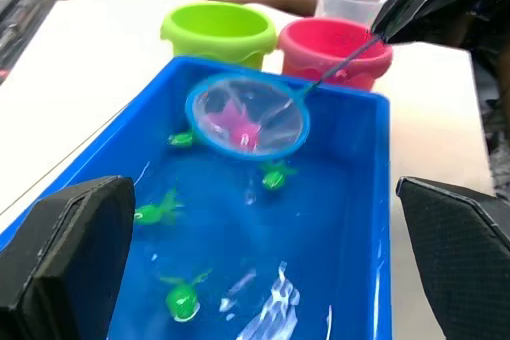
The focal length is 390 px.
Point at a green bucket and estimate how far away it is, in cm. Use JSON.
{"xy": [227, 41], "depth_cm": 35.8}
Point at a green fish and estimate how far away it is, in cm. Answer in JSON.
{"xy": [150, 214], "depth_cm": 29.1}
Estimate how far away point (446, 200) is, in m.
0.078
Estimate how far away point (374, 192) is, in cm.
23.5
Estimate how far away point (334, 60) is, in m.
0.334
